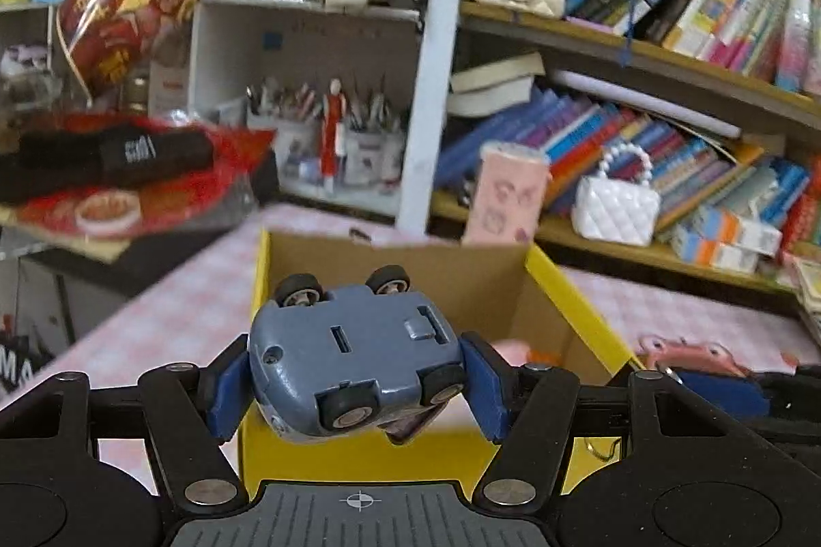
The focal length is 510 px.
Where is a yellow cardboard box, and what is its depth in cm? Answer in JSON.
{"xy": [572, 296], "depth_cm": 35.9}
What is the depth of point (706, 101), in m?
0.669
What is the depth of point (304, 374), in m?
0.112
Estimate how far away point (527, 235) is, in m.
0.582
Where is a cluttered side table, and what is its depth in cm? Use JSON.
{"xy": [19, 187], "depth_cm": 59.6}
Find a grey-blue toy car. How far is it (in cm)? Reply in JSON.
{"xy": [353, 357], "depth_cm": 11.9}
